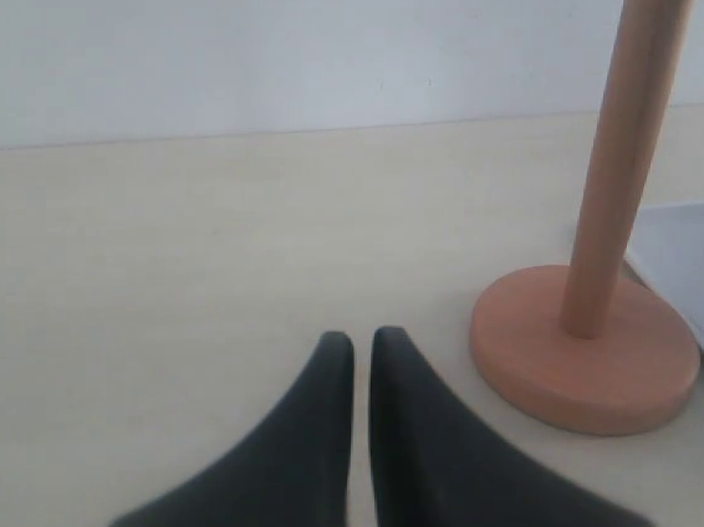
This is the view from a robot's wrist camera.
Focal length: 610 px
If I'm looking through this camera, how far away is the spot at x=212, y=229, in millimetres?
511
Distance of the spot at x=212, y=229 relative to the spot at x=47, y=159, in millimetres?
246
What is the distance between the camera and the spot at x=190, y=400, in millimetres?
358
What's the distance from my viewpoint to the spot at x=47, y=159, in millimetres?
637
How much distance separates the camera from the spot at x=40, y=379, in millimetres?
377
